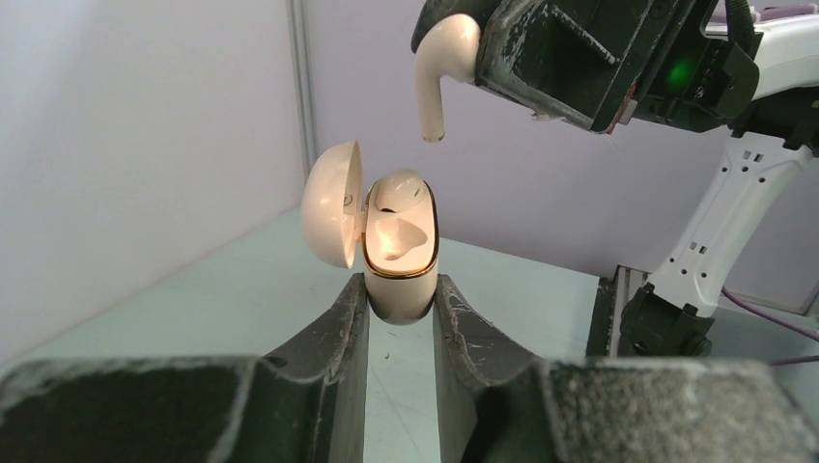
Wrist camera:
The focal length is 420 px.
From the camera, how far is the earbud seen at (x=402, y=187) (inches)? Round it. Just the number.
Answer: 5
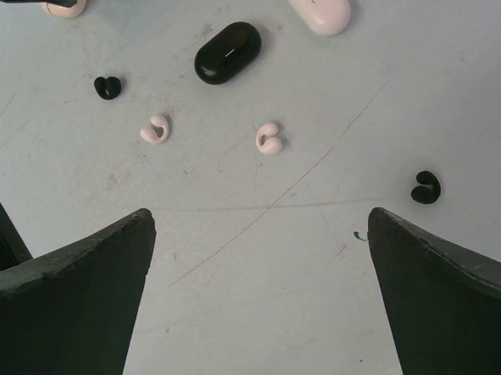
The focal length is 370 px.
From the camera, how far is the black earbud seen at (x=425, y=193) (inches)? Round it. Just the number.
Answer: 12
